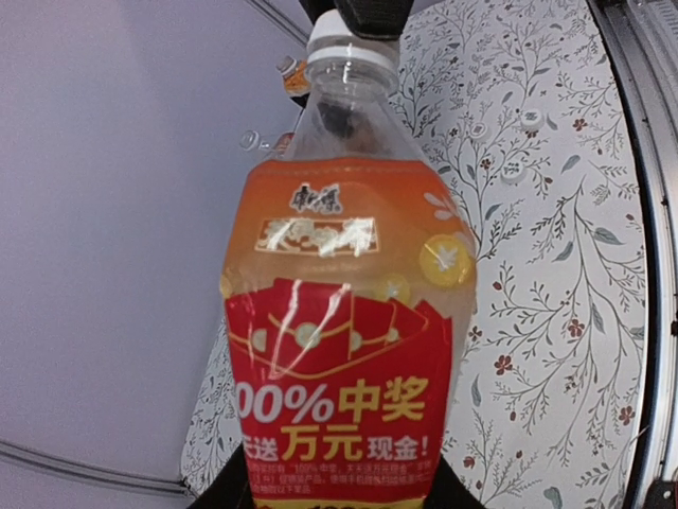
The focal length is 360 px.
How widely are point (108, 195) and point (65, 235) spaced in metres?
0.11

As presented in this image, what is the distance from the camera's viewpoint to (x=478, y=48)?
516 mm

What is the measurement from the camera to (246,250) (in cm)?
6.6

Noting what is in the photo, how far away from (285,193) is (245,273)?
0.02 meters

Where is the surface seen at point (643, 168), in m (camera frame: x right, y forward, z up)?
(0.313, 0.269, 0.083)

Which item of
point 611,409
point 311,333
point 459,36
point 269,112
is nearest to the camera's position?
point 311,333

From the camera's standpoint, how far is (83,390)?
1.698 ft

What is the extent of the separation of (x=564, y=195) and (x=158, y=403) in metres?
0.76

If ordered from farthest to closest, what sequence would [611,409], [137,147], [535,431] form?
[137,147] > [535,431] > [611,409]

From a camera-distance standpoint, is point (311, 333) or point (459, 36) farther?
point (459, 36)

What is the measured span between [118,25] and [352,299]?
0.86m

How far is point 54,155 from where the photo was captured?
0.51 m

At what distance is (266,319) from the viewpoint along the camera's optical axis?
0.06 metres

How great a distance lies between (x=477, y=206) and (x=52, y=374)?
730 millimetres

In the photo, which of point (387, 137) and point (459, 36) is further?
point (459, 36)

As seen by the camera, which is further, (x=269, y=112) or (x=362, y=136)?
(x=269, y=112)

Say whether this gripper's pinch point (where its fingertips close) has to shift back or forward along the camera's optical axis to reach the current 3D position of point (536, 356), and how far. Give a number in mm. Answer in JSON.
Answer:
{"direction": "forward", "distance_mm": 192}

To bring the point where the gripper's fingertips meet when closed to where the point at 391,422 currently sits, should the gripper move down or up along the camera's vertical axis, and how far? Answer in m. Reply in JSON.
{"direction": "up", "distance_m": 0.021}

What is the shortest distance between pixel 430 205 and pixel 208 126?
779mm

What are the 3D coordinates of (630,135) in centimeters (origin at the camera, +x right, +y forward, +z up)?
(32.1, 28.9, 12.5)

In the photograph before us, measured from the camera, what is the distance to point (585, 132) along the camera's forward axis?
0.33 m

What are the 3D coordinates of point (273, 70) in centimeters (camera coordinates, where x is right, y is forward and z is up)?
(-16.5, 87.2, 47.7)

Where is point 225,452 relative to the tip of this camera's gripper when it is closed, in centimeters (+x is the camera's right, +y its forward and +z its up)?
(-18.8, 43.4, -29.1)

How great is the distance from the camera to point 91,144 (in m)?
0.56

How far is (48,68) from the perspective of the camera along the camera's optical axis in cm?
48.6

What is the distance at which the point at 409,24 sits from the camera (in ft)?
2.35

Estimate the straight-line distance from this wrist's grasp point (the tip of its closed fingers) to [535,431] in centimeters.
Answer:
25.9
